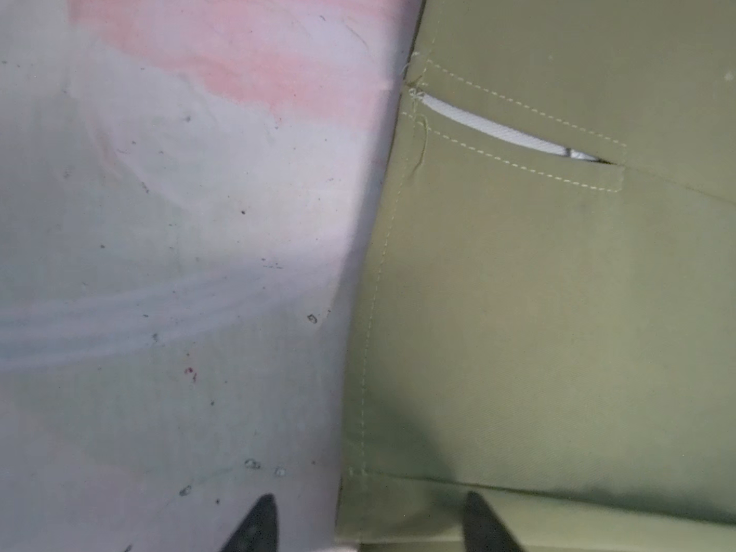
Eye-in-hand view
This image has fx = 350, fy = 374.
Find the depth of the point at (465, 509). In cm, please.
8.4 centimeters
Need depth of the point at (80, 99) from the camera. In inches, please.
4.8 inches
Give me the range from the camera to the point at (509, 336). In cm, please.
11.8 centimeters
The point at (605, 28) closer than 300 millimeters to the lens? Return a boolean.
True
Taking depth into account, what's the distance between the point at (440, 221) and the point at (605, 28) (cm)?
10.1 centimeters
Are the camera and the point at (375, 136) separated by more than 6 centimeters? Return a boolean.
True
